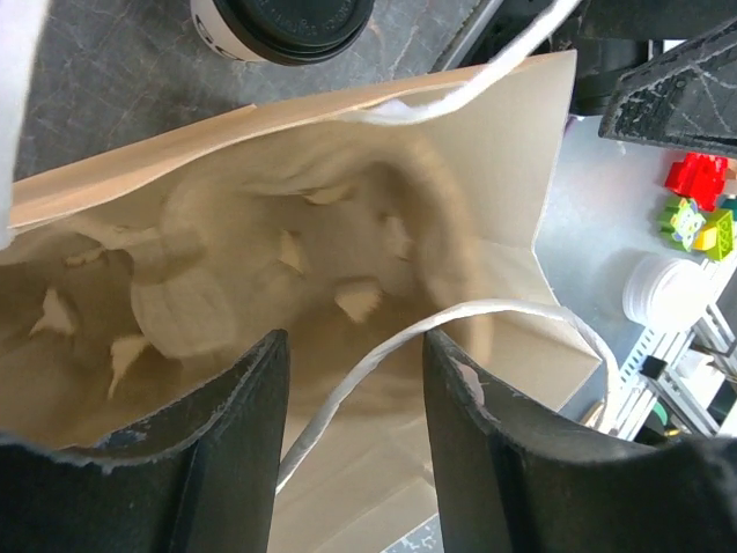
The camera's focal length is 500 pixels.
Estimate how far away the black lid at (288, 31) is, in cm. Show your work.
Physical size: about 6.6 cm
Opposite edges: (231, 31), (361, 31)
Apparent size = 361 - 231 = 130 px
Distance = focal length * physical size / apparent size = 500 * 6.6 / 130 = 25.4 cm
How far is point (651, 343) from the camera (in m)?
0.68
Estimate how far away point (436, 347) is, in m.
0.12
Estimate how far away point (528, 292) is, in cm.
14.9
